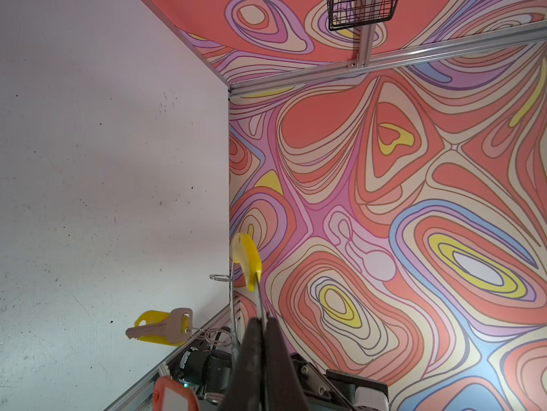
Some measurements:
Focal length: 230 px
Operator: Estimate depth: the spot at pixel <197, 108>. No need to be exact. Say it as you would aloud.
Robot: sixty-three centimetres
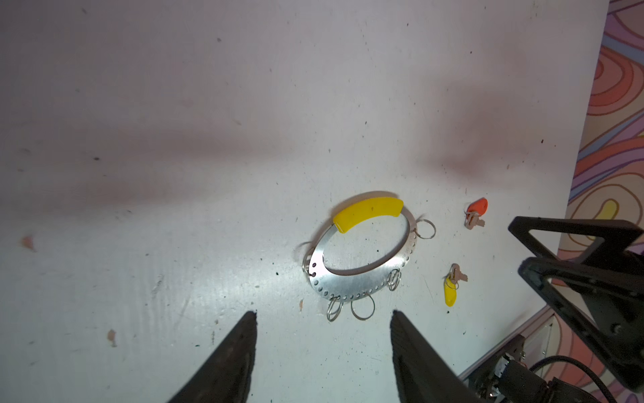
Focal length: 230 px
Operator: Estimate depth: the spot at pixel <347, 144>. No need to be exact. Say it as you would aloud.
Robot: nineteen centimetres
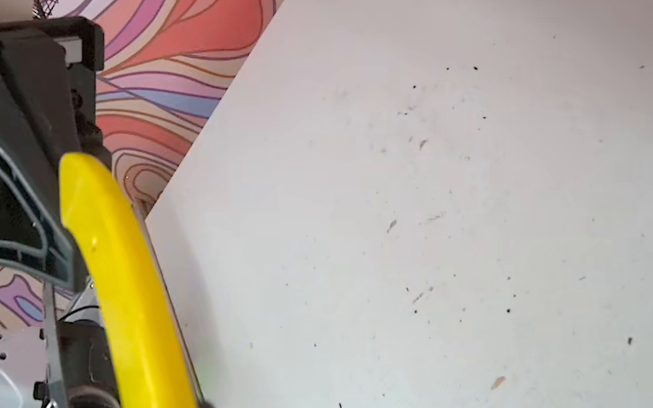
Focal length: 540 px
Operator: Estimate depth: the spot at pixel <181, 72>. No need to be exact. Say it as you would aloud.
Robot: sixty-nine centimetres
